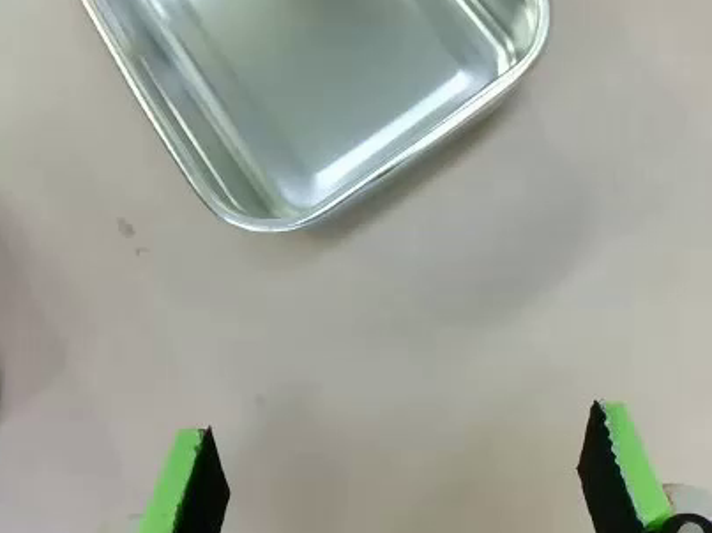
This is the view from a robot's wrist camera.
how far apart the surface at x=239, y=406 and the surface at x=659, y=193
About 0.182 meters
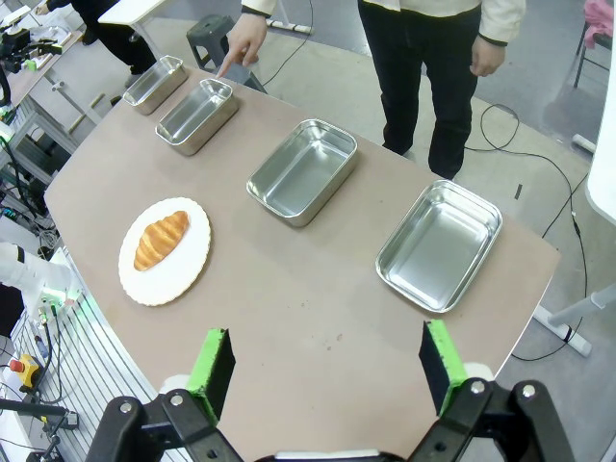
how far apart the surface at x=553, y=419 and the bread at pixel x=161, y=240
About 0.649 meters
